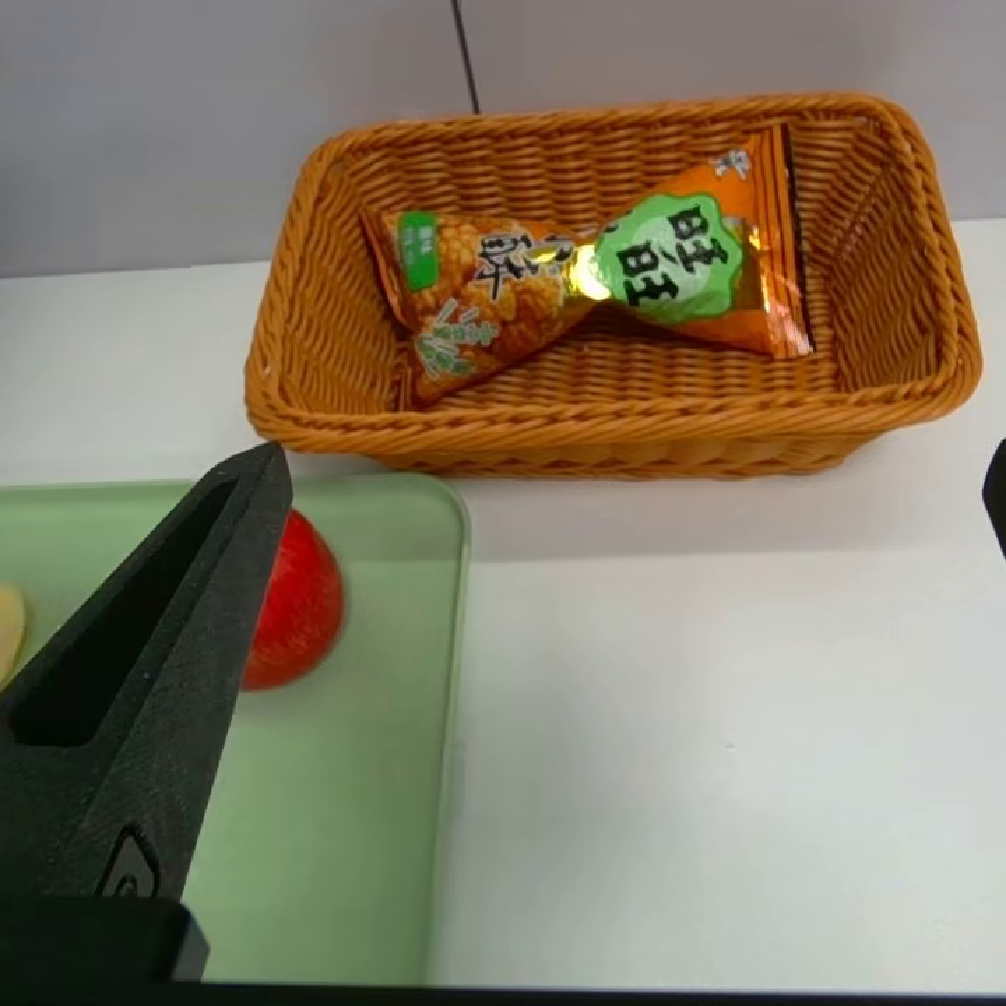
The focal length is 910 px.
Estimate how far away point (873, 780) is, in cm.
34.8
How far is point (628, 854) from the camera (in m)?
0.344
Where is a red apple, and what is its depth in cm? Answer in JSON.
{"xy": [303, 595], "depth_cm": 35.6}
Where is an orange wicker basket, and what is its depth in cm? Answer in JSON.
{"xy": [676, 428], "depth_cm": 34.0}
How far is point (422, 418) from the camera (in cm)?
35.2
